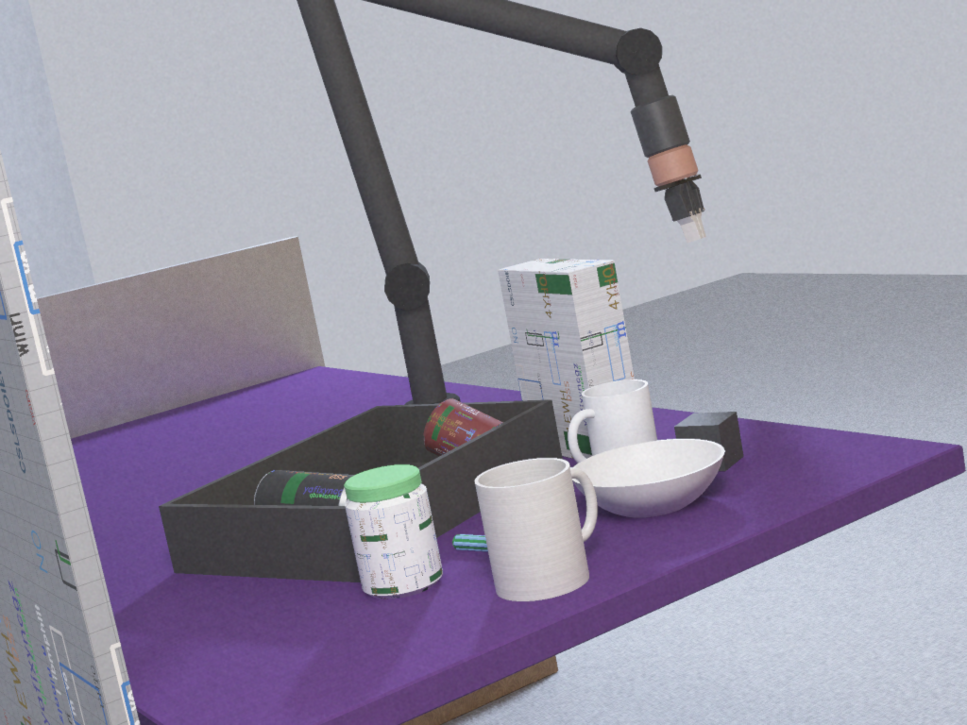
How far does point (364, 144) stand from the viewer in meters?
1.99

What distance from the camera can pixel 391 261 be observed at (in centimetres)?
202.2

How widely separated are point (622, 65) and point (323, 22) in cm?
39.5

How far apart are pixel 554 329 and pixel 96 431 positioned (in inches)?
41.61

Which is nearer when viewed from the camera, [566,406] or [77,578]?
[77,578]

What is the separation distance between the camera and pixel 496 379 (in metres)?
6.35

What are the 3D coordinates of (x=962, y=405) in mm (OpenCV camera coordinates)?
(1456, 131, 4629)

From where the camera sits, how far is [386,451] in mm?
1905

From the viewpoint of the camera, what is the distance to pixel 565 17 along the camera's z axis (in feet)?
6.58

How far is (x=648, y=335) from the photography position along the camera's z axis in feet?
21.86

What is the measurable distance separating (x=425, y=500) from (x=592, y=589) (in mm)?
182

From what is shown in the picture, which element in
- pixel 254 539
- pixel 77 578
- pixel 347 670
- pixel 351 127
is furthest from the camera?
pixel 351 127

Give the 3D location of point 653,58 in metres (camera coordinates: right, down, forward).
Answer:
(0.223, -0.401, 2.009)

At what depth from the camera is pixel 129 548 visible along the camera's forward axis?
174.6 cm

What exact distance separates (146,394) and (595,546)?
1297mm

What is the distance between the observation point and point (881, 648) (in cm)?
301.2

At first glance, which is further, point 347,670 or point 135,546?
point 135,546
